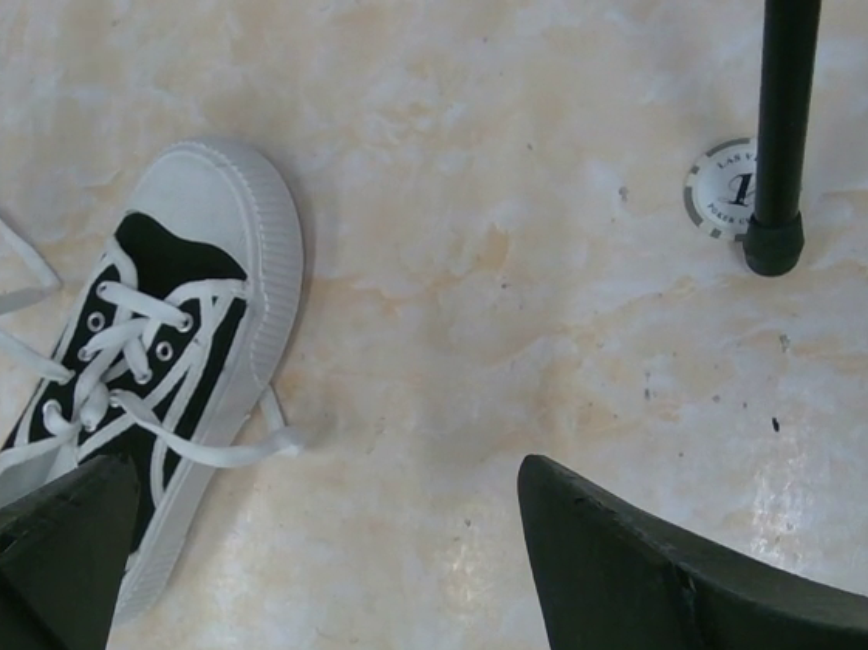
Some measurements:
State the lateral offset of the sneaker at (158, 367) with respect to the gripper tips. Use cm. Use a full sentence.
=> For the fingers to line up with the sneaker at (158, 367), the hand should shift 8 cm left.
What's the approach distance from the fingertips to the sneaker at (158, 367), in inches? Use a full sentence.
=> In the pointing direction, the distance still to close between the jaws and the sneaker at (158, 367) is 4 in.
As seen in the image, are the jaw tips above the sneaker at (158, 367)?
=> No.
